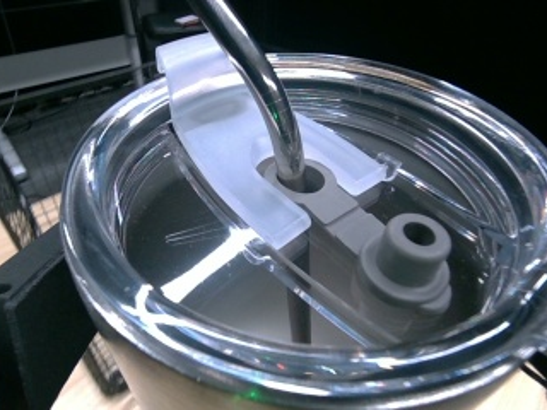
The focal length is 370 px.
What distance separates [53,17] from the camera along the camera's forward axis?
5.680ft

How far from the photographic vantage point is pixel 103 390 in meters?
0.292

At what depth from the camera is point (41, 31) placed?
172.2cm

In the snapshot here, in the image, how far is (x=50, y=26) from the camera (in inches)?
68.41

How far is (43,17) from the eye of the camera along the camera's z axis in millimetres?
1697

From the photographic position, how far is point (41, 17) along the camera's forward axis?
169.3 cm
